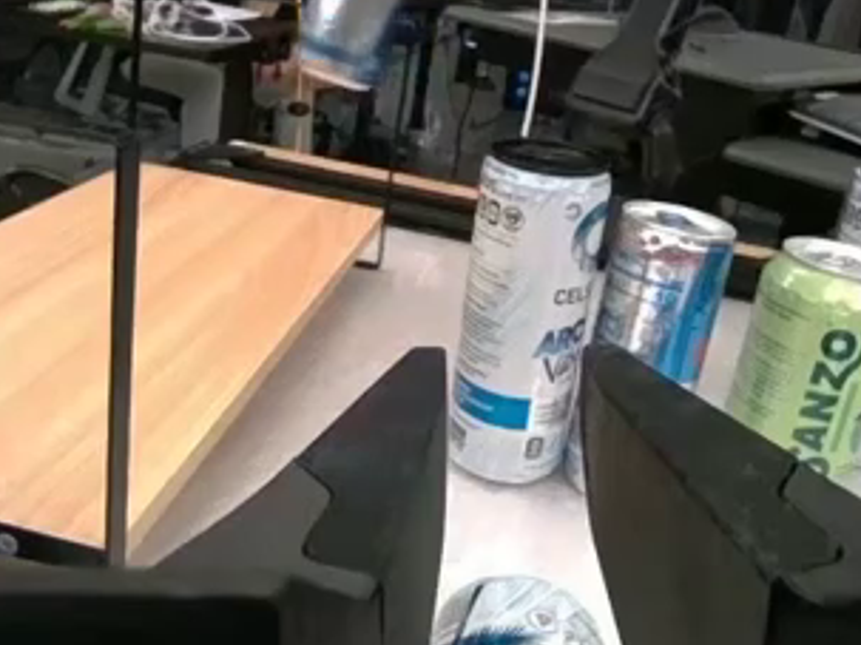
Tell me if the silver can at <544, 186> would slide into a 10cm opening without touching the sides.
yep

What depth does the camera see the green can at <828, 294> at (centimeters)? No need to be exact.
42cm

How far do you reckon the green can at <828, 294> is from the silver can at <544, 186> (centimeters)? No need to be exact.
15cm

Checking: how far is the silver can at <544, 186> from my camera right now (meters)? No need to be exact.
0.38m

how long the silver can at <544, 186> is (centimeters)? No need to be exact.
16cm

